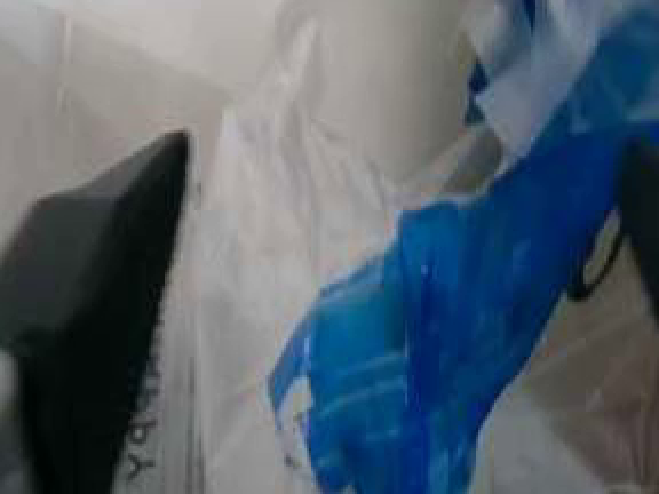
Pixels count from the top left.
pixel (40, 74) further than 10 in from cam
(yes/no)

yes

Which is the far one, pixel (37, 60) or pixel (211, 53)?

pixel (211, 53)

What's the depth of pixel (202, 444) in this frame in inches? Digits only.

15.8

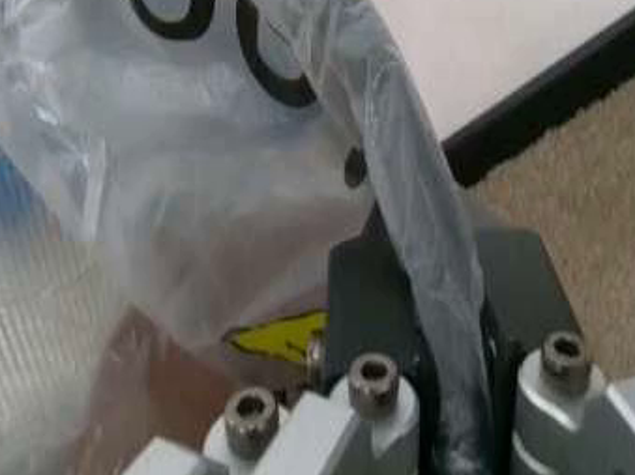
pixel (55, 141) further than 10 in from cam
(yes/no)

no

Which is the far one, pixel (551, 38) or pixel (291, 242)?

pixel (551, 38)

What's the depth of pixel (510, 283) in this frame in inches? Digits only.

3.8

